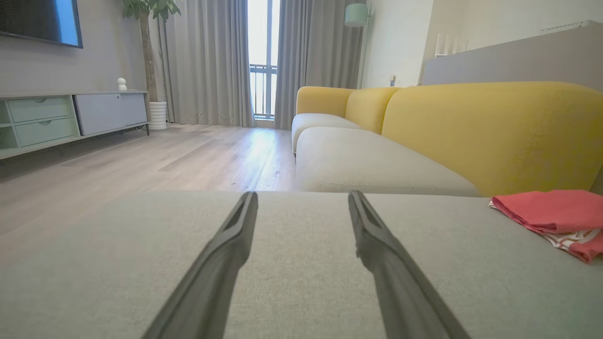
point (473, 300) depth value - 23.6 cm.
the folded red garment seen at (556, 221) range from camera - 35.8 cm.
depth reading for point (91, 189) - 125.7 cm.
shallower of point (260, 262) and point (309, 72) - Point (260, 262).
closer to viewer point (264, 165) vs point (258, 27) - Point (264, 165).
point (434, 127) range from camera - 105.4 cm.
